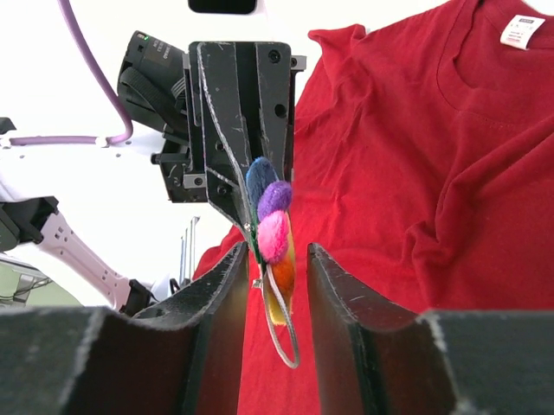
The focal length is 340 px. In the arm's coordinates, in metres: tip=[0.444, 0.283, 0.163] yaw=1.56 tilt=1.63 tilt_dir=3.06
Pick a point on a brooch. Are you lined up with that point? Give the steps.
Brooch: at (273, 233)
Spot straight below the gripper: (451, 329)
Gap right in the image: about 0.018 m (measured parallel to the ground, though from here the point appears left of the landing spot)
Gap up in the image: about -0.012 m (measured parallel to the ground, though from here the point appears above the landing spot)
Image right, in the arm's axes = (cos(yaw), sin(yaw)) = (cos(1.56), sin(1.56)) = (0.011, 1.000)
Image up, in the arm's axes = (-sin(yaw), cos(yaw)) = (-1.000, 0.011)
Move = gap right * image right + gap up * image up = 0.018 * (0.011, 1.000) + (-0.012) * (-1.000, 0.011) = (0.012, 0.018) m
Target = tip + move = (0.444, 0.283) + (0.012, 0.018) = (0.456, 0.301) m
Distance to move = sqrt(0.012^2 + 0.018^2) = 0.022 m
Lined up (within 0.02 m)? 0.022 >= 0.02, so no
